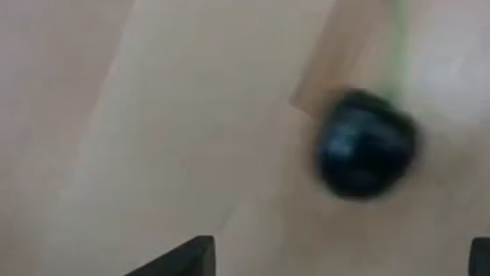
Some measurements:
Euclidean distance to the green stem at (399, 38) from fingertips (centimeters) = 5.4
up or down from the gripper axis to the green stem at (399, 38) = up
